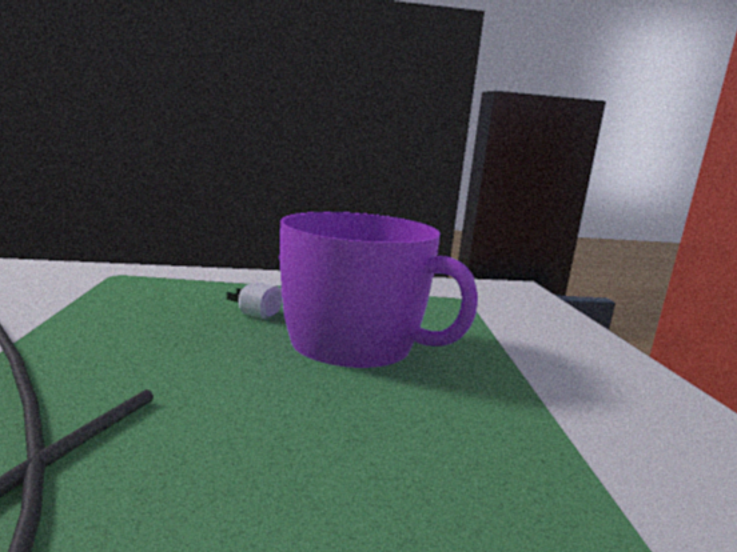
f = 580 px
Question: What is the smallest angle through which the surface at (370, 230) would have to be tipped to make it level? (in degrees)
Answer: 89

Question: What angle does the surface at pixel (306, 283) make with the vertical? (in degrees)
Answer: 3

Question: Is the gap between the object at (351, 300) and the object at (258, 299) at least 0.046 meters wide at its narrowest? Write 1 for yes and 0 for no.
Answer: 0

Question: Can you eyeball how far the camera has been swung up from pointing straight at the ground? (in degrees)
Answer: 75

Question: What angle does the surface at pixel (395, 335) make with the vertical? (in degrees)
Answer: 11

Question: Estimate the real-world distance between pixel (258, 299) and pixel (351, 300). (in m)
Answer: 0.107

